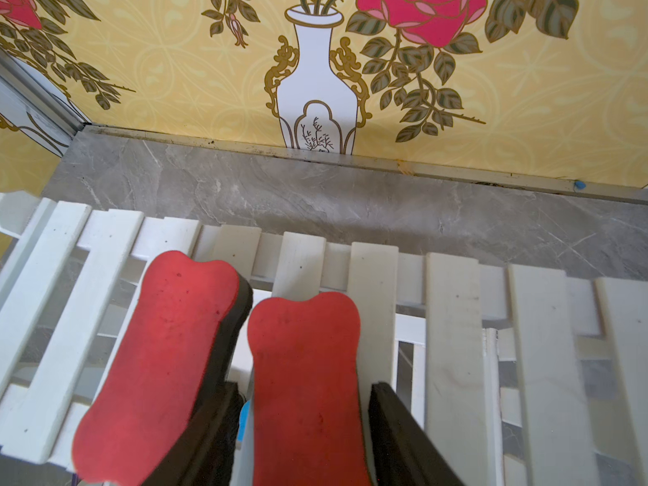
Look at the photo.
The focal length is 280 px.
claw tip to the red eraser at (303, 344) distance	0.018 meters.
